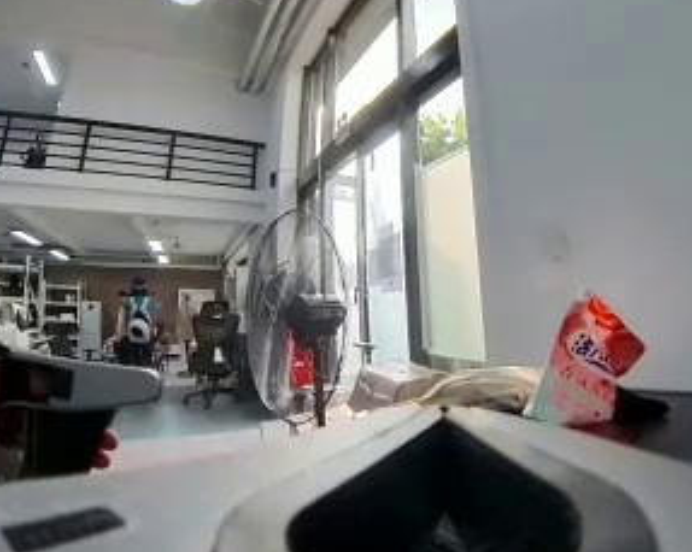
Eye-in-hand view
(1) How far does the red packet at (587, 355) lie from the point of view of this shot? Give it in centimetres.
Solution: 55.3
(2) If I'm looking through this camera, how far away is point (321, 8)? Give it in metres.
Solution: 3.759
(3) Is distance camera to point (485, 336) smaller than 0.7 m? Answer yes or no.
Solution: no
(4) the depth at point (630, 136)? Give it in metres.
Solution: 0.787
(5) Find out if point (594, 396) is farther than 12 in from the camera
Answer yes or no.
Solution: yes
